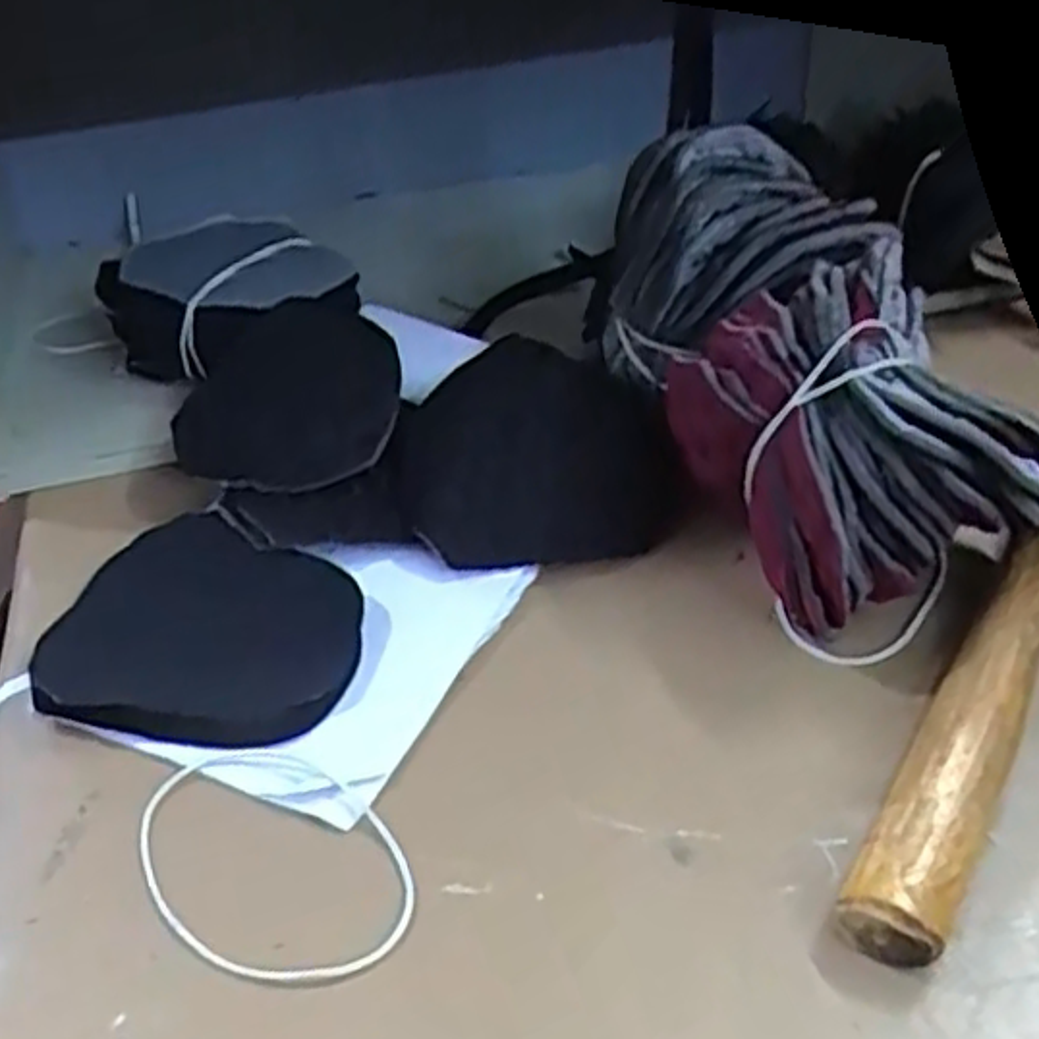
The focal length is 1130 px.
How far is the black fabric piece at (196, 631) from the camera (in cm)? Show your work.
Endpoints: (34, 647), (362, 647)
Physical size ≈ 11.2 cm
Apparent size = 362 - 34 = 328 px
Distance from the camera = focal length · physical size / apparent size = 1130 · 11.2 / 328 = 38.6 cm
